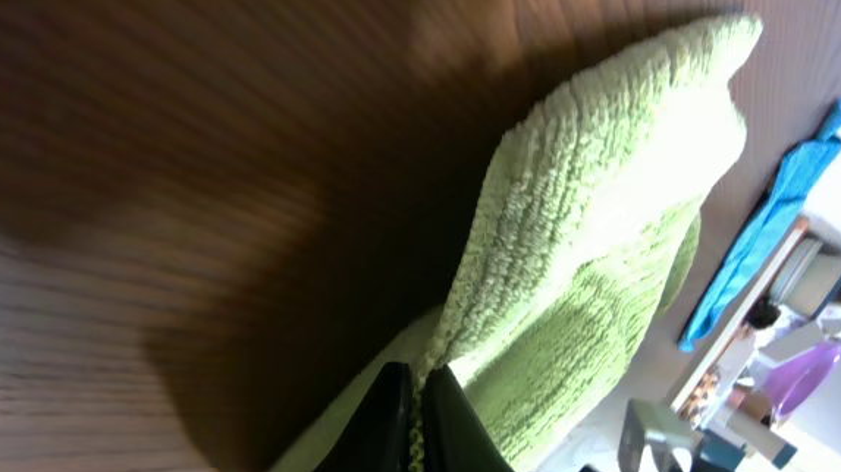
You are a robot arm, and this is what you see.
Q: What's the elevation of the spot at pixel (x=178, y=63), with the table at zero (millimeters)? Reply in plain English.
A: Its height is 0 mm.
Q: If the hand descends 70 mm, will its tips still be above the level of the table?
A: no
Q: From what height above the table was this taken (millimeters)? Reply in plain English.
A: The camera is at 86 mm.
